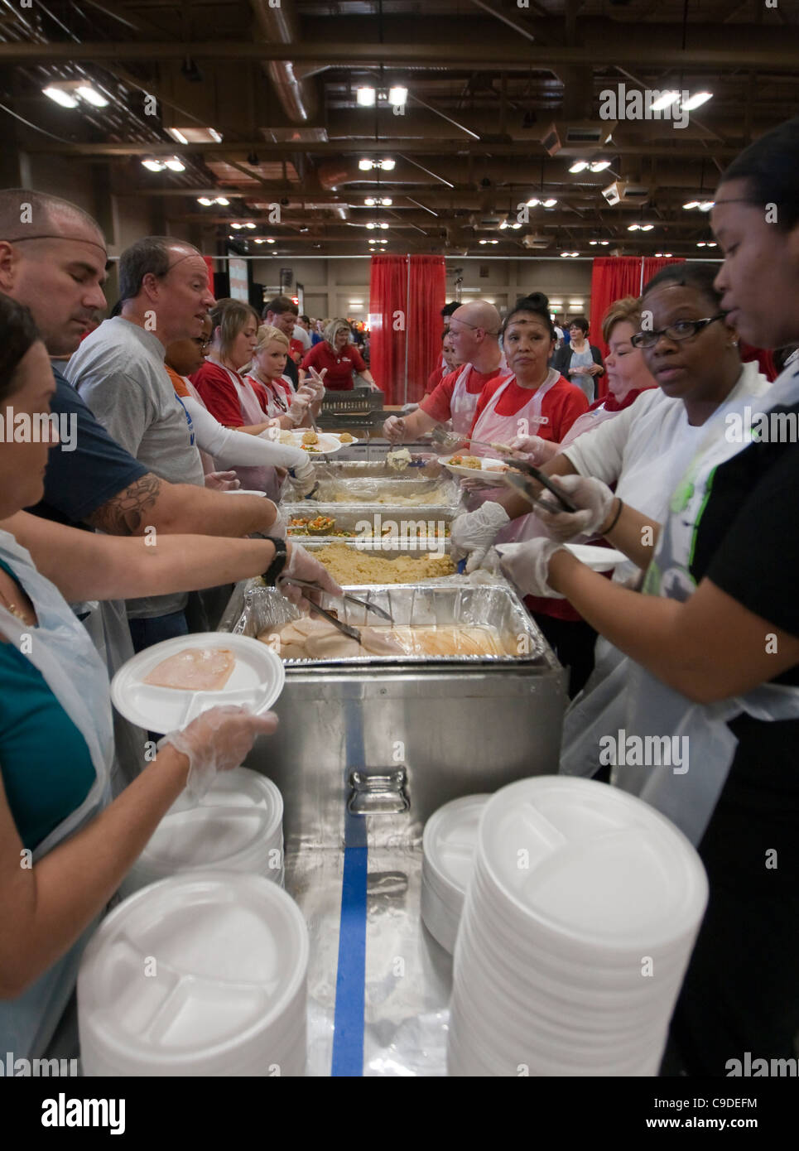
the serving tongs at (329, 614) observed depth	131 centimetres
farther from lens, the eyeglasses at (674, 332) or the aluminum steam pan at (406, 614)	the aluminum steam pan
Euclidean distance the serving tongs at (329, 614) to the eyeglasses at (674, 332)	69 centimetres
